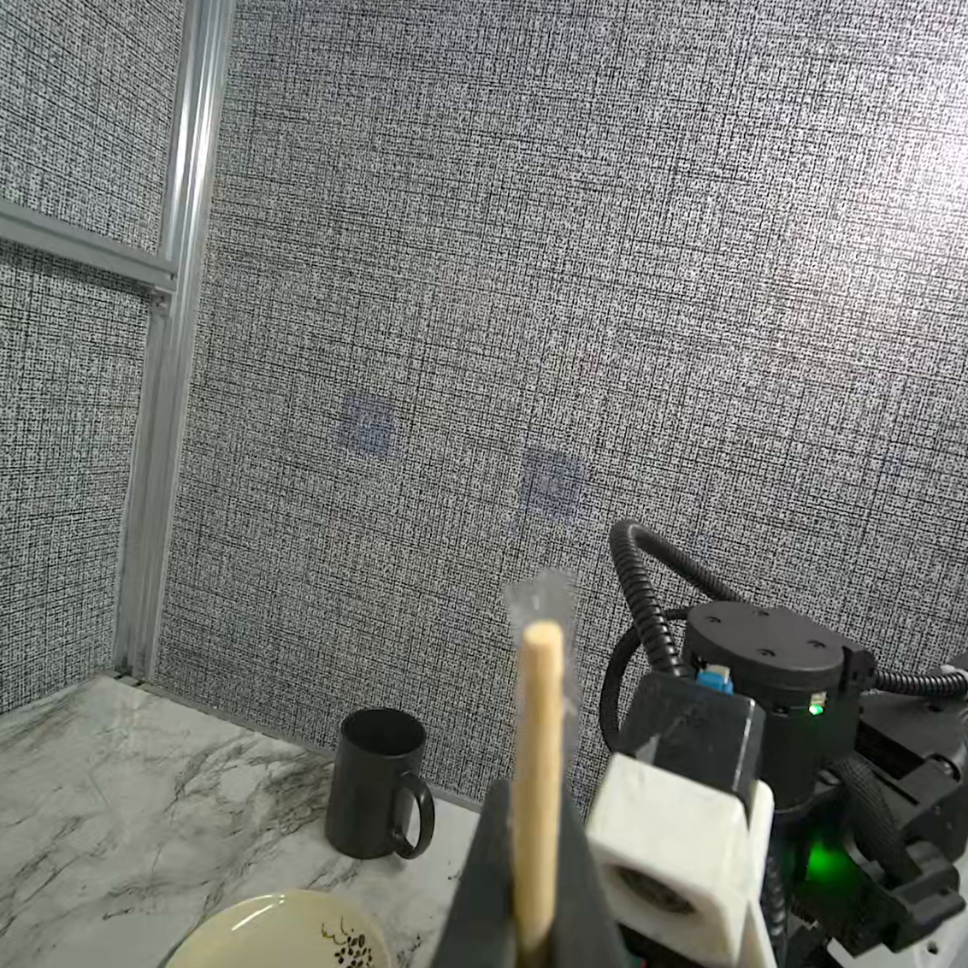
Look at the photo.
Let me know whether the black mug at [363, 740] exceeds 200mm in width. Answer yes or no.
No.
